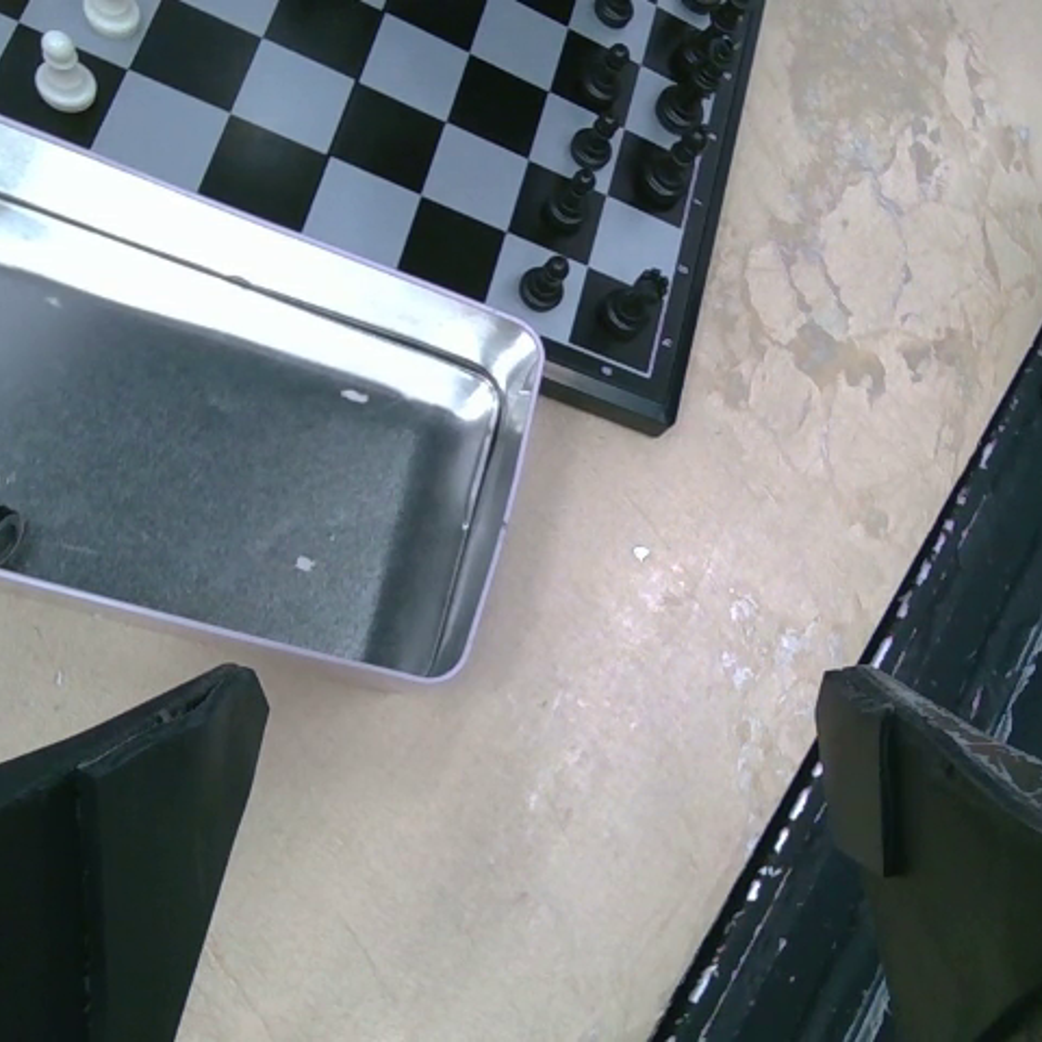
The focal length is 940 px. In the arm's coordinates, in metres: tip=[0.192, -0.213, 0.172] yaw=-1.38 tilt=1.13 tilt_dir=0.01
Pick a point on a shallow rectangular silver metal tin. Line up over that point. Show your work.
Shallow rectangular silver metal tin: pixel (237, 411)
Spot straight below the gripper: (390, 737)
Gap right in the picture ≈ -0.055 m
Gap up in the picture ≈ 0.098 m
Picture right, in the arm's axes = (cos(yaw), sin(yaw)) = (cos(-1.38), sin(-1.38)) = (0.190, -0.982)
Picture up, in the arm's axes = (-sin(yaw), cos(yaw)) = (0.982, 0.190)
Move = gap right · picture right + gap up · picture up = -0.055 · (0.190, -0.982) + 0.098 · (0.982, 0.190) = (0.086, 0.073) m
Goal = tip + move = (0.192, -0.213) + (0.086, 0.073) = (0.278, -0.140) m
Length of the move = √(0.086² + 0.073²) = 0.113 m
Lined up before the move (within 0.02 m)? 0.113 ≥ 0.02, so no
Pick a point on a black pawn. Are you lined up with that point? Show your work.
Black pawn: pixel (543, 281)
Spot straight below the gripper: (390, 737)
Gap right in the picture ≈ 0.039 m
Gap up in the picture ≈ 0.154 m
Picture right, in the arm's axes = (cos(yaw), sin(yaw)) = (cos(-1.38), sin(-1.38)) = (0.190, -0.982)
Picture up, in the arm's axes = (-sin(yaw), cos(yaw)) = (0.982, 0.190)
Move = gap right · picture right + gap up · picture up = 0.039 · (0.190, -0.982) + 0.154 · (0.982, 0.190) = (0.159, -0.009) m
Goal = tip + move = (0.192, -0.213) + (0.159, -0.009) = (0.351, -0.222) m
Length of the move = √(0.159² + (-0.009)²) = 0.159 m
Lined up (within 0.02 m)? 0.159 ≥ 0.02, so no
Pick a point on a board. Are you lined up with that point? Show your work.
Board: pixel (372, 120)
Spot straight below the gripper: (390, 737)
Gap right in the picture ≈ -0.023 m
Gap up in the picture ≈ 0.204 m
Picture right, in the arm's axes = (cos(yaw), sin(yaw)) = (cos(-1.38), sin(-1.38)) = (0.190, -0.982)
Picture up, in the arm's axes = (-sin(yaw), cos(yaw)) = (0.982, 0.190)
Move = gap right · picture right + gap up · picture up = -0.023 · (0.190, -0.982) + 0.204 · (0.982, 0.190) = (0.196, 0.061) m
Goal = tip + move = (0.192, -0.213) + (0.196, 0.061) = (0.388, -0.152) m
Length of the move = √(0.196² + 0.061²) = 0.205 m
Lined up (within 0.02 m)? 0.205 ≥ 0.02, so no
